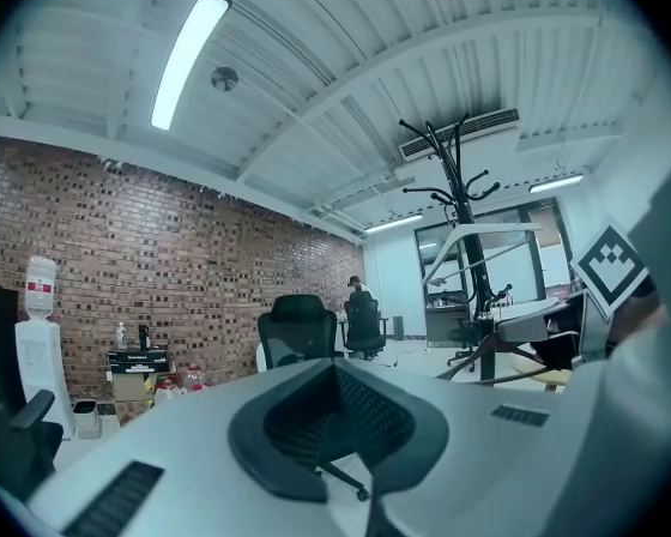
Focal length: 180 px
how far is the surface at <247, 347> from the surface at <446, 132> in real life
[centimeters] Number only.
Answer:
487.8
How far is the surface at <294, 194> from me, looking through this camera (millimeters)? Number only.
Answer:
4415
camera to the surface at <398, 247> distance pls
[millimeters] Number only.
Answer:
6807
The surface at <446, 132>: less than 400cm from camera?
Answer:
yes
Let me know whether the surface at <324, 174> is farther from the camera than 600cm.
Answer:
no
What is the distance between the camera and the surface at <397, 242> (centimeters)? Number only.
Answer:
686.0
